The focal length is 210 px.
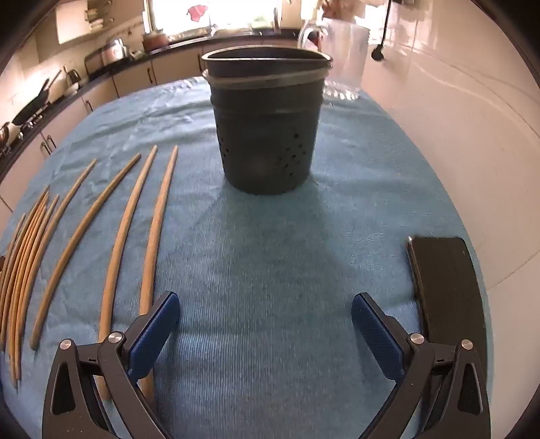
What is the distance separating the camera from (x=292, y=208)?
0.480 ft

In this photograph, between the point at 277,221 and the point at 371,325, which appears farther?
the point at 277,221

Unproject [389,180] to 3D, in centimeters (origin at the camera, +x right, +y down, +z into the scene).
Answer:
(11.7, -5.0, 16.5)

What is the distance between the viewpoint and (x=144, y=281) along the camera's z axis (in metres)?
0.113

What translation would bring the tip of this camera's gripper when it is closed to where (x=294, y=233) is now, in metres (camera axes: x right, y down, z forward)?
(0.018, -0.036, 0.006)

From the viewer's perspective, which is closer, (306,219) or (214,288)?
(214,288)

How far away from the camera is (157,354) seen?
0.247 feet

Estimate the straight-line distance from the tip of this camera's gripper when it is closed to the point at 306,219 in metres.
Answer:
0.055

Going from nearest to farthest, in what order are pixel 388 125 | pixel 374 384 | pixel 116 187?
pixel 374 384, pixel 116 187, pixel 388 125

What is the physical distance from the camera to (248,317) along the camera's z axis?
10.7cm

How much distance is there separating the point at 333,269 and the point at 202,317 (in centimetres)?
8.3

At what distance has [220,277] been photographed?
0.120 meters

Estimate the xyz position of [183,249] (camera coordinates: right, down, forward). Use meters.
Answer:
(-0.054, 0.010, 0.130)

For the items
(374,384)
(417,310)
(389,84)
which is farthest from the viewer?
(389,84)

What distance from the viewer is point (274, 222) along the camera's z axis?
0.140 meters

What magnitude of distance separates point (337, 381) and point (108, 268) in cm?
16.7

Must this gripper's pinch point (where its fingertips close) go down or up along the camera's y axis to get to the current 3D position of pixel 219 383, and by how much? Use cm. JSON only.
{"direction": "down", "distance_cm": 4.3}

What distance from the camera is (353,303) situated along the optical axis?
105 millimetres

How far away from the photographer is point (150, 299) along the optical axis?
10.9 cm

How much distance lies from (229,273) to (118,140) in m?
0.258

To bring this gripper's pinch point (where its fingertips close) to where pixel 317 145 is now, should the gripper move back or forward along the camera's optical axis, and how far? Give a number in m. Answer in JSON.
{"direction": "forward", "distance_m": 0.060}

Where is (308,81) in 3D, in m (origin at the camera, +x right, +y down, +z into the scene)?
(0.019, -0.066, 0.071)

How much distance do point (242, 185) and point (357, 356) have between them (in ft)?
0.440

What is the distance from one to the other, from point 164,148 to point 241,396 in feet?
0.749

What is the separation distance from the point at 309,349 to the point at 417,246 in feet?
0.338

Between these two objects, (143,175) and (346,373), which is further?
(143,175)

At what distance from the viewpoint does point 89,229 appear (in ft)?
0.451
